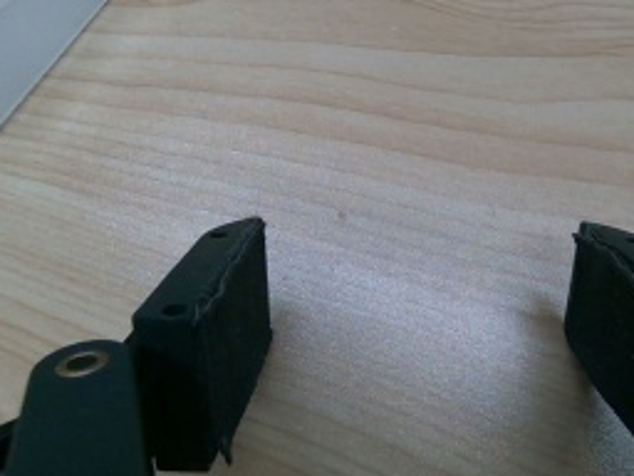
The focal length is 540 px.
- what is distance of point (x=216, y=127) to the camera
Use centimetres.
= 14
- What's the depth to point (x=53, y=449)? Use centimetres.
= 5
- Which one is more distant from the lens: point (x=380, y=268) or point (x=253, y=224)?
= point (x=380, y=268)
